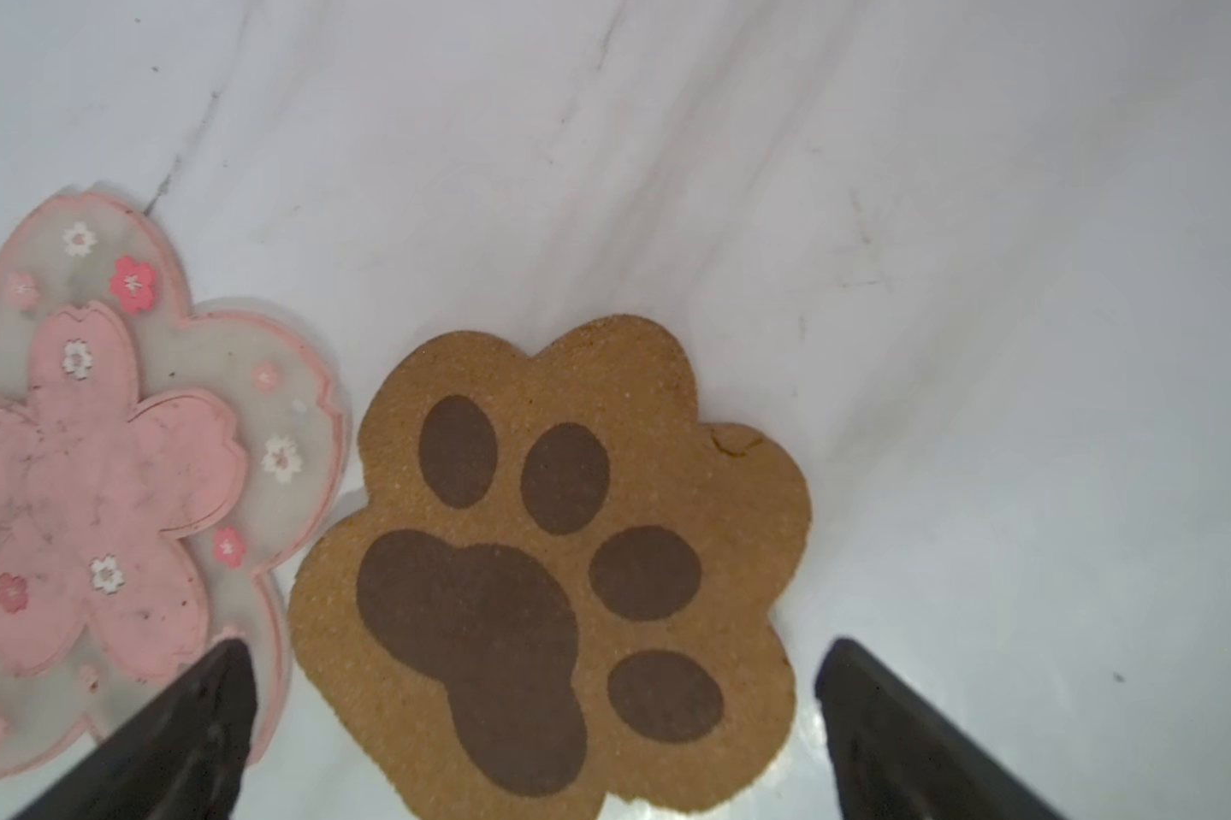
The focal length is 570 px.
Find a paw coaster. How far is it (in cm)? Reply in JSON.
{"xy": [548, 563], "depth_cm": 13.8}
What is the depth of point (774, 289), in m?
0.133
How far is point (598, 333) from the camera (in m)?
0.135
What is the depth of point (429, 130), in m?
0.147
